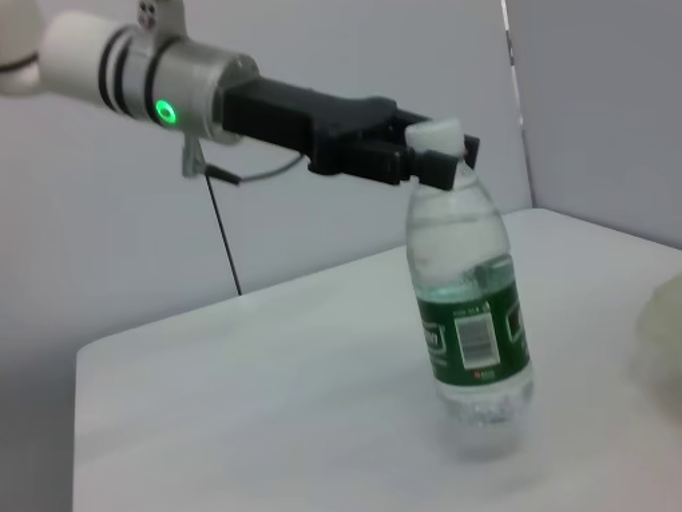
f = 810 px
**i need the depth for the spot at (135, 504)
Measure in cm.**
The depth is 57.1 cm.

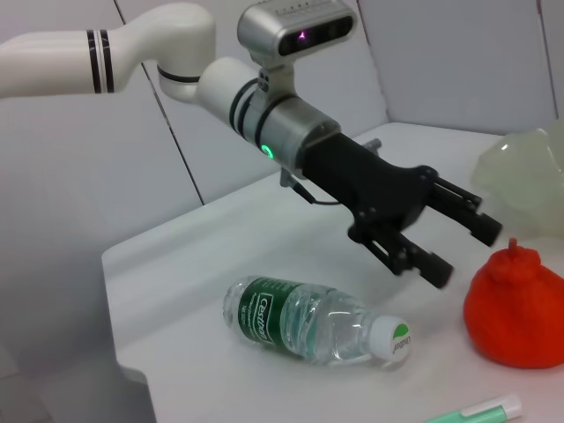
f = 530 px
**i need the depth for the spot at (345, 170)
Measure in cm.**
The depth is 40.5 cm.

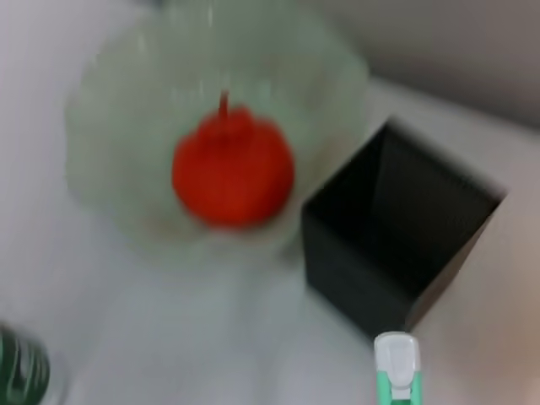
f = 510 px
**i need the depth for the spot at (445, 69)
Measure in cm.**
The depth is 40.1 cm.

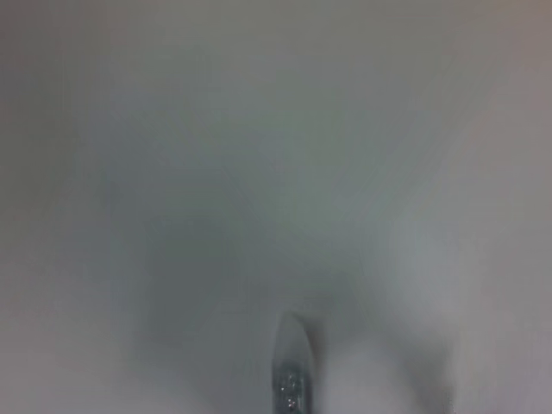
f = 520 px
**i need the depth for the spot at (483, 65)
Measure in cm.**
The depth is 17.7 cm.

